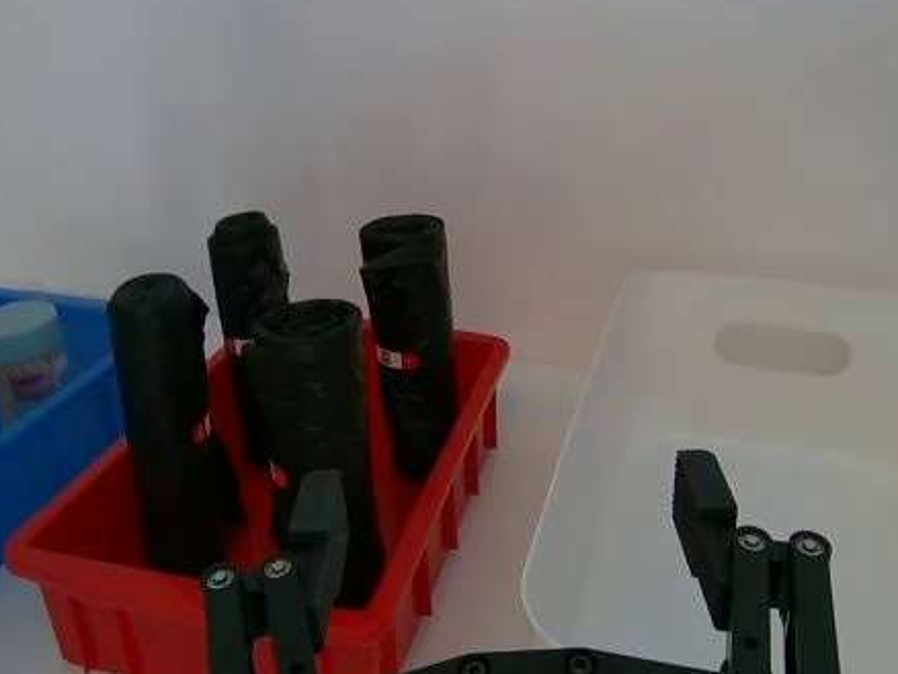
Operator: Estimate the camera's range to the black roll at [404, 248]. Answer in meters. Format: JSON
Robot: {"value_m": 0.427}
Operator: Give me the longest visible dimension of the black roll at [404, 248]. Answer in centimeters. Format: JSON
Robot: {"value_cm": 15.8}
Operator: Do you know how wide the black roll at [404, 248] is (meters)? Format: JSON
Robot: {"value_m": 0.041}
